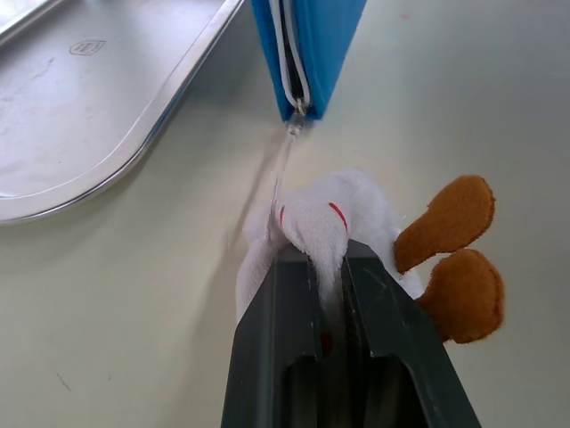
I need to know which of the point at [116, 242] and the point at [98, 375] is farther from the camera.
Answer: point at [116, 242]
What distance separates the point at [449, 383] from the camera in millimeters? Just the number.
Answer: 57
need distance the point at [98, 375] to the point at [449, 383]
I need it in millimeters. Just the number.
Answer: 107
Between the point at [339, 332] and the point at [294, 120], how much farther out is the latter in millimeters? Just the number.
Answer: 105
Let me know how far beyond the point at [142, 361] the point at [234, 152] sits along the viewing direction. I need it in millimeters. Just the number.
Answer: 56
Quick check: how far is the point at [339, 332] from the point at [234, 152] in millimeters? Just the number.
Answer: 116
